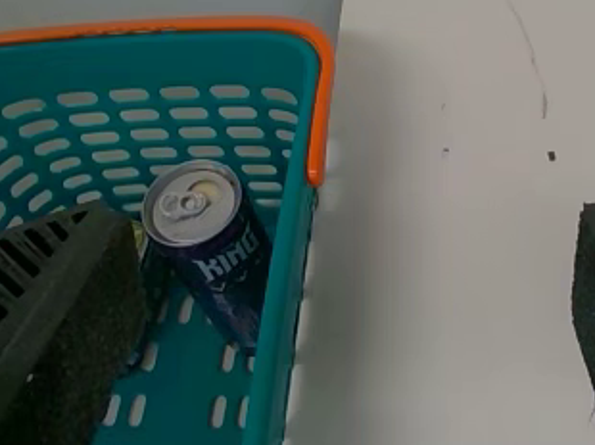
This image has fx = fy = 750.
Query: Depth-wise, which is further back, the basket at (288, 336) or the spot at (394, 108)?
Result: I'd go with the spot at (394, 108).
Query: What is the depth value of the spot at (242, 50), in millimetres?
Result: Somewhere near 446 millimetres.
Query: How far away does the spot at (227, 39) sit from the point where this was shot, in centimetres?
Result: 44.4 centimetres, roughly.
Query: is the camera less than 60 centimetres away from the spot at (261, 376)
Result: Yep
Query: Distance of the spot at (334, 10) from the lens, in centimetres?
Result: It's roughly 61.6 centimetres from the lens.
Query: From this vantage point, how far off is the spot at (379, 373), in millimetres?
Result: It's about 355 millimetres away.
